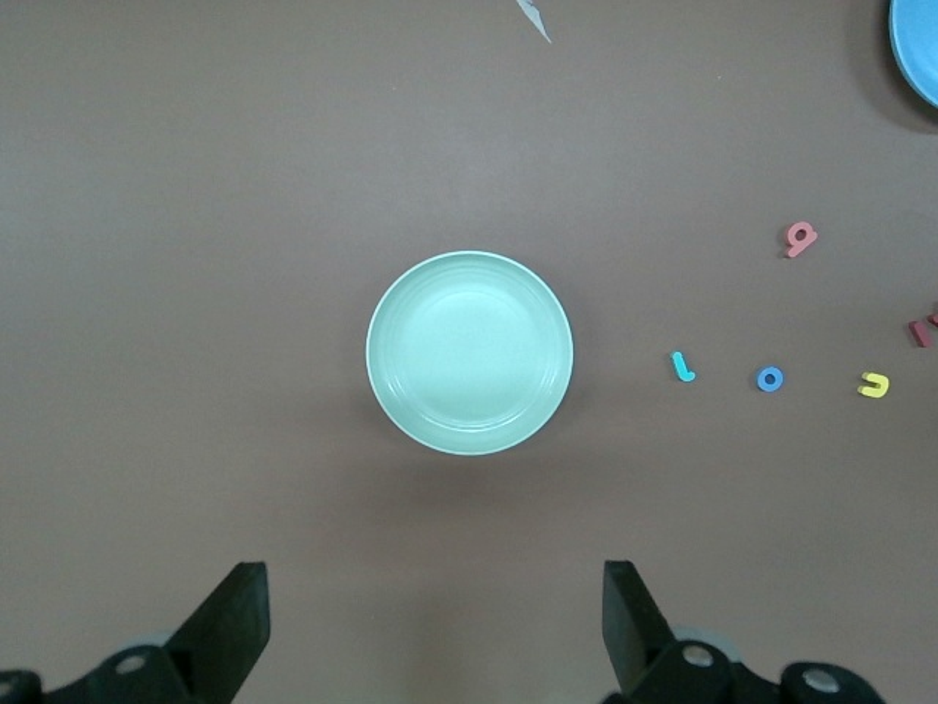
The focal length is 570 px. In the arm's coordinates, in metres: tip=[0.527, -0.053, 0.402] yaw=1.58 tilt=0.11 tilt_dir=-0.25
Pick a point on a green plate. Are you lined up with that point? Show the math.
Green plate: pixel (471, 341)
Where the gripper would land: (474, 341)
Offset right in the image ≈ -0.003 m
Offset up in the image ≈ 0.001 m
Image right, in the arm's axes = (cos(yaw), sin(yaw)) = (cos(1.58), sin(1.58)) = (-0.009, 1.000)
Image up, in the arm's axes = (-sin(yaw), cos(yaw)) = (-1.000, -0.009)
Move = offset right × image right + offset up × image up = -0.003 × (-0.009, 1.000) + 0.001 × (-1.000, -0.009) = (-0.001, -0.003) m
New position = tip + move = (0.527, -0.053) + (-0.001, -0.003) = (0.526, -0.056) m
Distance to move = √((-0.001)² + (-0.003)²) = 0.003 m
Lined up (within 0.02 m)? 0.003 < 0.02, so yes
